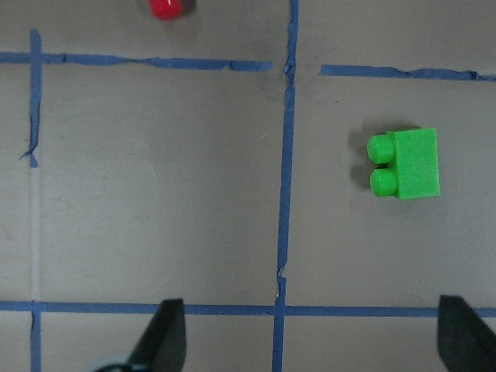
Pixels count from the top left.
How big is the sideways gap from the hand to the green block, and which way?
right by 10.3 centimetres
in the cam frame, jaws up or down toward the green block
up
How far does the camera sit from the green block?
about 37.6 centimetres
